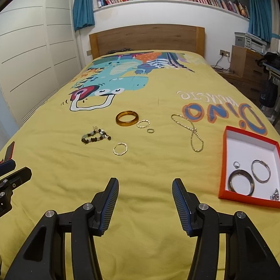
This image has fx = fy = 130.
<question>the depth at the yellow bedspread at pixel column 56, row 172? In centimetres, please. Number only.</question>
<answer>31.4</answer>
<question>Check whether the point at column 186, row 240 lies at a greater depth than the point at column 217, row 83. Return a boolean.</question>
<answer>False</answer>
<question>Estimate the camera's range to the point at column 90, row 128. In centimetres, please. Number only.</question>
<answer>42.7</answer>
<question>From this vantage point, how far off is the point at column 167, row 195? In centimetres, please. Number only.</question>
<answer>24.2</answer>
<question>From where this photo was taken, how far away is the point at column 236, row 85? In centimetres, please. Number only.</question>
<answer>126.9</answer>
